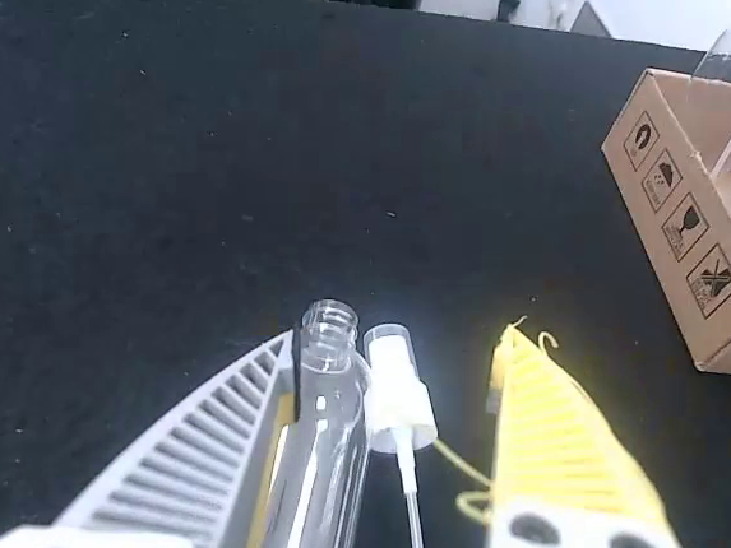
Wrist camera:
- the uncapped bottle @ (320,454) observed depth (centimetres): 18.9
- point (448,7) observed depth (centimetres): 174.7
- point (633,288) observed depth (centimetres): 27.7
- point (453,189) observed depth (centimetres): 30.4
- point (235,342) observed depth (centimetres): 22.3
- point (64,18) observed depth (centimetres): 34.5
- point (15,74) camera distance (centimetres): 30.5
